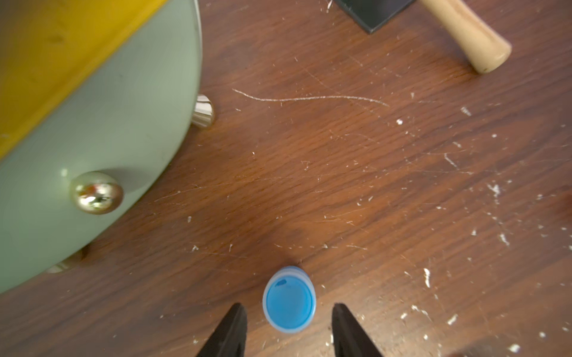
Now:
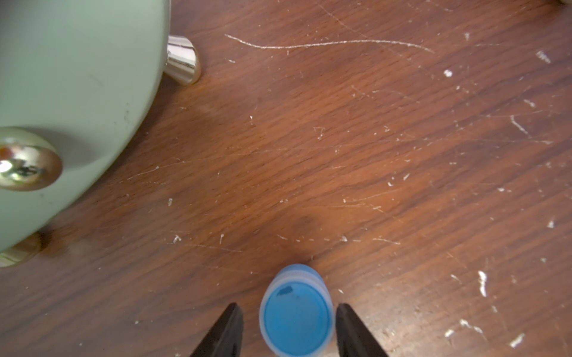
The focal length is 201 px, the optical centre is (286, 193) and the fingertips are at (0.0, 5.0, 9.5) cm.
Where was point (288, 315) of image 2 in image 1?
[283, 300]
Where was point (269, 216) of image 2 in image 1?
[267, 229]
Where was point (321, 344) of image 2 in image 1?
[306, 320]
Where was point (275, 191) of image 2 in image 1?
[272, 210]
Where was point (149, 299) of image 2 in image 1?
[172, 297]
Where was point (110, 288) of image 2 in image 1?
[139, 289]
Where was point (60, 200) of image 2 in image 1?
[109, 220]
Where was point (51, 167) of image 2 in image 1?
[118, 197]
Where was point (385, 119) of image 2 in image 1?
[355, 155]
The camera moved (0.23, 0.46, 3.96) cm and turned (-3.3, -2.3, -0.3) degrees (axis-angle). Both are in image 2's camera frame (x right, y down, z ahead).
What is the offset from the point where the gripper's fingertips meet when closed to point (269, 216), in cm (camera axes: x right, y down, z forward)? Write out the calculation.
Match in image 1: (267, 229)
Lens distortion: small
Corrected for the turn = (267, 229) rotated by (3.3, 2.3, 0.3) degrees = (275, 217)
Disparity in x = 275 - 269 = 6 px, too small to triangulate
Depth ≈ 12.7 cm
Right of the camera ≈ -1.1 cm
Down from the camera ≈ 1.3 cm
From the fingertips = (right, down, depth) - fingertips = (-1.1, 1.3, 12.7) - (0.0, 5.0, 9.5) = (-1.1, -3.7, 3.2) cm
Between the fingers? no
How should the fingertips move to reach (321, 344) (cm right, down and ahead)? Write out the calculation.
Match in image 1: (306, 320)
Lens distortion: small
Corrected for the turn = (306, 320) rotated by (3.3, 2.3, 0.3) degrees = (313, 305)
Disparity in y = 305 - 344 = -39 px
Pixels from centre = 305 - 193 = 112 px
Depth = (focal length × move down - pixels from centre × move ahead) / disparity = (201 × 0.46 - 112 × 3.96) / (-39) = (92.46 - 443.52) / (-39) = -351.06 / (-39) = 9.0 cm
Right of the camera ≈ 1.6 cm
Down from the camera ≈ 6.3 cm
From the fingertips = (right, down, depth) - fingertips = (1.6, 6.3, 9.0) - (0.0, 5.0, 9.5) = (1.6, 1.3, -0.5) cm
Between the fingers? yes
